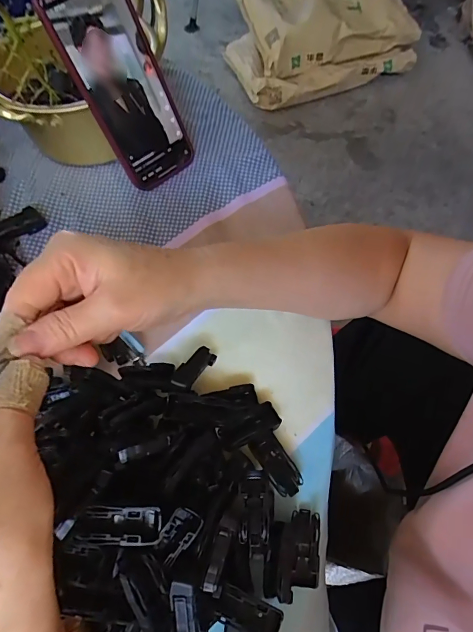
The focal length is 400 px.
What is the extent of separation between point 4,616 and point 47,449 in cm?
12.2

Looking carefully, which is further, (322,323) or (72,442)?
(322,323)

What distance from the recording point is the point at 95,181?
0.47 meters

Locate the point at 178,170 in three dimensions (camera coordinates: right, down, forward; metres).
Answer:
(-0.057, -0.150, 0.464)

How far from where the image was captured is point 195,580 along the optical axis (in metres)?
0.21

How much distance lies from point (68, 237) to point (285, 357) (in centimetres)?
17.9

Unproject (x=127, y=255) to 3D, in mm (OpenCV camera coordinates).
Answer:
(-56, -29, 227)

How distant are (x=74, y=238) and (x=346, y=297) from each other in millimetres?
207

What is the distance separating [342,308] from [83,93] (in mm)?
299

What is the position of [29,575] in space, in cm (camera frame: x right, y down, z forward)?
(-8.1, 10.3, 15.1)

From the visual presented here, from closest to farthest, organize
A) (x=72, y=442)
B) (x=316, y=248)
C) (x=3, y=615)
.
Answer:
(x=3, y=615)
(x=72, y=442)
(x=316, y=248)

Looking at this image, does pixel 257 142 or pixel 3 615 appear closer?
pixel 3 615

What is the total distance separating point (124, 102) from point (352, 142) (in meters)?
1.53

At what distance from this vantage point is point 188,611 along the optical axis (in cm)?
20.6

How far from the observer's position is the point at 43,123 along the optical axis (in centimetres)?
43.6

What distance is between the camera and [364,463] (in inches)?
20.66

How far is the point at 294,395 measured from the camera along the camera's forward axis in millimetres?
311

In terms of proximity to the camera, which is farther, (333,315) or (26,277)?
(333,315)

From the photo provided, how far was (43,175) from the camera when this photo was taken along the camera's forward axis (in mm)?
482

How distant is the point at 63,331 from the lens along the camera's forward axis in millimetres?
212

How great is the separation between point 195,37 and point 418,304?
2598mm

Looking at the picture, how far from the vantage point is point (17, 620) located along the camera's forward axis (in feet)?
0.47

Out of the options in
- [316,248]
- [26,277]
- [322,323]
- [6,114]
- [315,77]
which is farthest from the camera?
[315,77]
